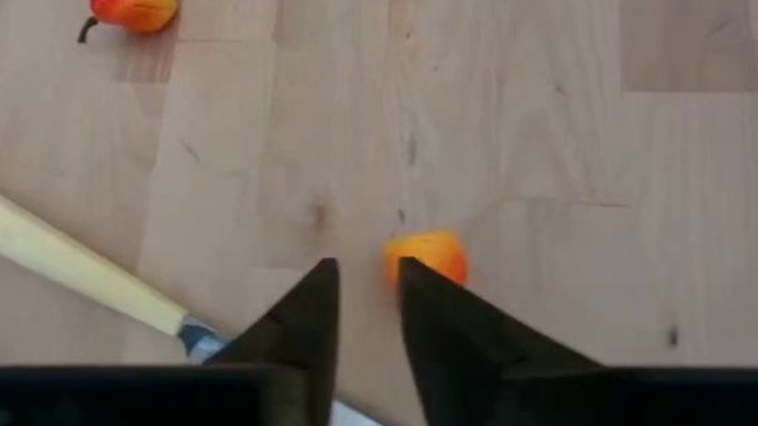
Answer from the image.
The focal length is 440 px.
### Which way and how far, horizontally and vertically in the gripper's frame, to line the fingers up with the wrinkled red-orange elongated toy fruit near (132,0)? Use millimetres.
89 mm to the left, 70 mm up.

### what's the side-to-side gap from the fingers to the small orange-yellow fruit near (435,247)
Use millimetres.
28 mm to the right.

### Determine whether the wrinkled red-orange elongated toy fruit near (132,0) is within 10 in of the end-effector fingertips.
Yes.

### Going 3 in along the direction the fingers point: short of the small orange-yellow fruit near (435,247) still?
No.

